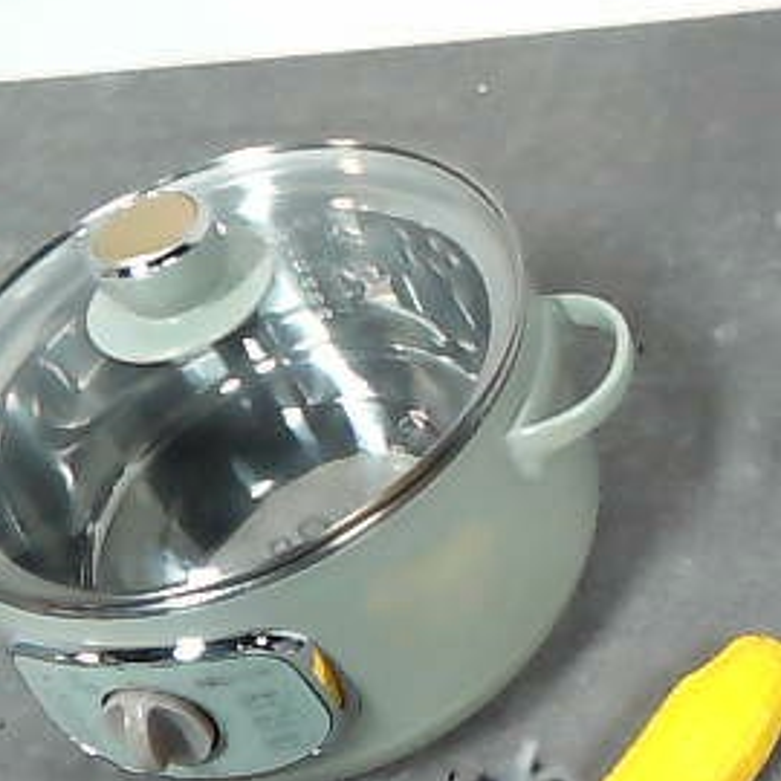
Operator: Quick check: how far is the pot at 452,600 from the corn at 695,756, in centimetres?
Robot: Around 9.9 centimetres.
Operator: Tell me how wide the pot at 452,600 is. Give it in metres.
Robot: Around 0.222 metres.
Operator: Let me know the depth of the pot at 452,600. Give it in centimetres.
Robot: Around 45.0 centimetres.
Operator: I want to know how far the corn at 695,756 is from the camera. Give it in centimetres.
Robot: Around 44.3 centimetres.
